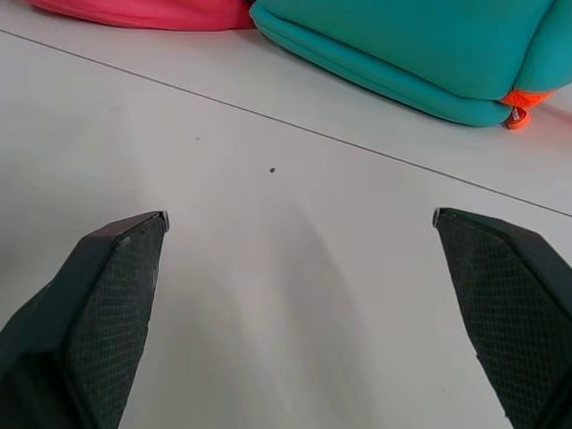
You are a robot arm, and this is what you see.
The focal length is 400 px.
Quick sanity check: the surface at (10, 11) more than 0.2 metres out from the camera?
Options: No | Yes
Yes
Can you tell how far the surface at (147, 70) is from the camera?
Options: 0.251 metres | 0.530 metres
0.251 metres
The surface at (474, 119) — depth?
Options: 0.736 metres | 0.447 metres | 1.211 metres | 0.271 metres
0.271 metres
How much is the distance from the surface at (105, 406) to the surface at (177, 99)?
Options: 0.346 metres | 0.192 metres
0.192 metres
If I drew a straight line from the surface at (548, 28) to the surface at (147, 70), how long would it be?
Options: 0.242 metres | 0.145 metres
0.242 metres
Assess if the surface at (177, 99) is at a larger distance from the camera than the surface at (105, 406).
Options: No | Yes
Yes
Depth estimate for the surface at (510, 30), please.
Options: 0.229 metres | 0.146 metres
0.229 metres
